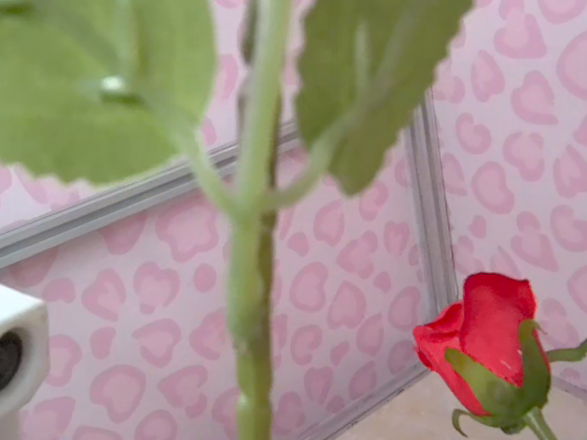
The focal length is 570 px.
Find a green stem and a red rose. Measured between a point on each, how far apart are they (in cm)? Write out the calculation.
Green stem: pixel (533, 420), depth ≈ 24.1 cm
Red rose: pixel (477, 328), depth ≈ 25.2 cm
Gap in the image plane ≈ 3.9 cm
Depth gap = 25.2 - 24.1 = 1.1 cm
Distance = √(gap in the image plane² + depth gap²) = √(3.9² + 1.1²) = 4.1 cm
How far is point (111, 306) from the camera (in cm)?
69.8
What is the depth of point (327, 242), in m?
0.834
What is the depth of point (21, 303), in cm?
17.2
